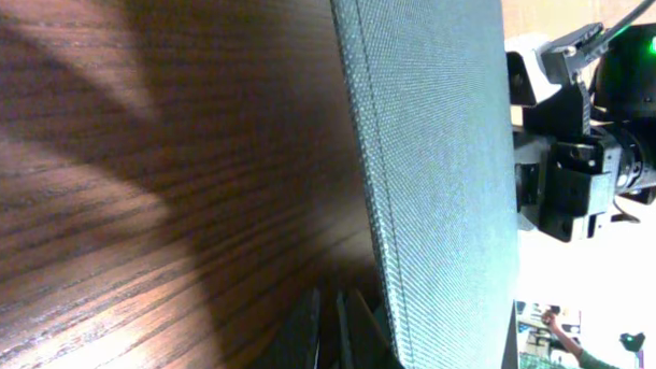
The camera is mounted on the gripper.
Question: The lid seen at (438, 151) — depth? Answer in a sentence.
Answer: The depth of the lid seen at (438, 151) is 11.7 cm.

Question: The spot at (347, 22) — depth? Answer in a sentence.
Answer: The depth of the spot at (347, 22) is 8.5 cm.

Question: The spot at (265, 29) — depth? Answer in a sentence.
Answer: The depth of the spot at (265, 29) is 16.1 cm.

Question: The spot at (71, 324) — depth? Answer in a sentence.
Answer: The depth of the spot at (71, 324) is 9.5 cm.

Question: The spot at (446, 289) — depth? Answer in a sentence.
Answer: The depth of the spot at (446, 289) is 12.0 cm.

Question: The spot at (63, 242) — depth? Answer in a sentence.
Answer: The depth of the spot at (63, 242) is 9.4 cm.

